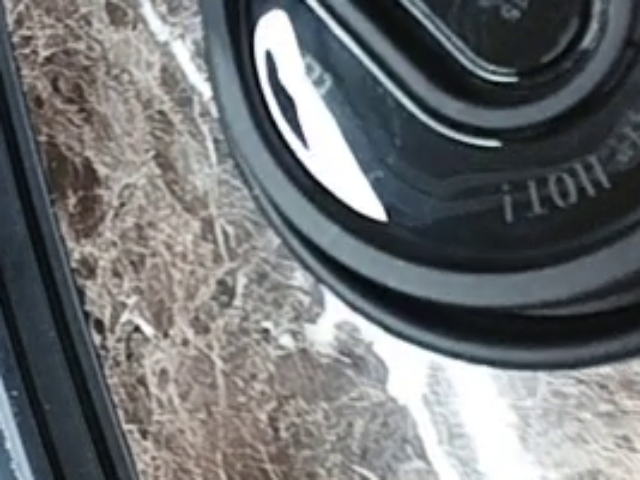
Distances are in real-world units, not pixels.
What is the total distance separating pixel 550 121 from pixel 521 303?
1.8cm

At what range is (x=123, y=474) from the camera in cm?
28.1

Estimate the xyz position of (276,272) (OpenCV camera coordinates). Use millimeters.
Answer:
(-13, 10, 242)

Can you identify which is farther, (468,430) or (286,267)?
(286,267)

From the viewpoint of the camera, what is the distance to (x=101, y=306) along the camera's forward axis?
0.28 metres

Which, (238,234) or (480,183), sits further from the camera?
(238,234)

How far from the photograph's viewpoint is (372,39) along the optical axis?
0.278 ft

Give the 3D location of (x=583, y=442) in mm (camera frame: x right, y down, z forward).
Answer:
(67, 53, 199)

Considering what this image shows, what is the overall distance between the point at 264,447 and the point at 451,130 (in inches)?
7.31

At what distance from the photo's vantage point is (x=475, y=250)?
0.08 metres

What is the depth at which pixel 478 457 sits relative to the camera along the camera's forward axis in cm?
21.4

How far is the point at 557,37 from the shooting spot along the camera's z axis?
76mm

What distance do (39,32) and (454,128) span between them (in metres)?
0.25

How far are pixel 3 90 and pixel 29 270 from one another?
71mm

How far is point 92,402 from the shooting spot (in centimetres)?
28.7

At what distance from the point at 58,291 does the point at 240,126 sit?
218 mm

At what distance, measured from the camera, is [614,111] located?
7.3 cm

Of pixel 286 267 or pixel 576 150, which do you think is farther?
pixel 286 267

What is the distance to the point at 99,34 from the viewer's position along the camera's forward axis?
274mm

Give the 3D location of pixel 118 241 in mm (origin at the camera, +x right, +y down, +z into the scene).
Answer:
(-68, 1, 274)

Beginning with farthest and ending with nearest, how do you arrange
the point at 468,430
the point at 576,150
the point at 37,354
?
the point at 37,354, the point at 468,430, the point at 576,150

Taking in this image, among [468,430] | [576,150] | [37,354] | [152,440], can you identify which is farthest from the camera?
[37,354]

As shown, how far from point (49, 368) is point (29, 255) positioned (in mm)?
43
